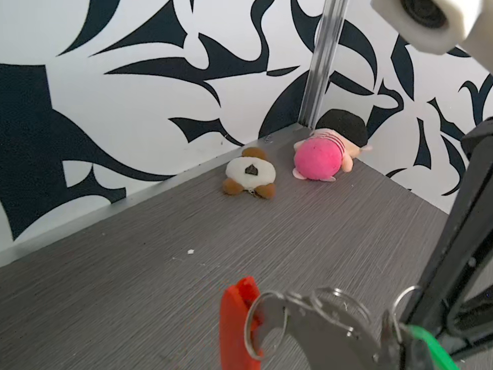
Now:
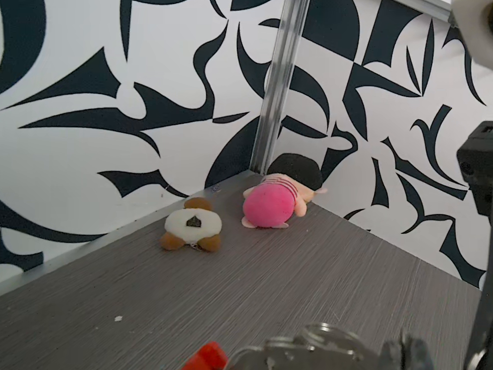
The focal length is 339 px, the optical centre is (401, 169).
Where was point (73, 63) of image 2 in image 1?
[147, 12]
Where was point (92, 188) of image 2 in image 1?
[163, 132]
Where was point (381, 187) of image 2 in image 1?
[425, 148]
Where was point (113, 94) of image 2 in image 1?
[181, 44]
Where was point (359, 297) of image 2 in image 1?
[400, 252]
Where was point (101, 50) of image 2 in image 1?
[170, 1]
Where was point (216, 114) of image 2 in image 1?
[270, 67]
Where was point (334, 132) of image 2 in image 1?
[381, 90]
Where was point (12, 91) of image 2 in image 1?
[98, 39]
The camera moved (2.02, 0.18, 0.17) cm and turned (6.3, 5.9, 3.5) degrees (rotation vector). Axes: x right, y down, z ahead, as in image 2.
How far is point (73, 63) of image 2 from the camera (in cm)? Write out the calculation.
In image 1: (147, 12)
Lens distortion: small, but non-square pixels can throw off triangulation
Depth by eye ≈ 39.1 cm
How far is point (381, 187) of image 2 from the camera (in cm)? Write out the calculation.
In image 1: (425, 148)
Lens distortion: small
With the camera's turn undone = (425, 148) rotated by (-6.3, -5.9, -3.5) degrees = (390, 185)
Parallax in x = 390 − 381 = 9 px, too small to triangulate
Depth by eye ≈ 78.6 cm
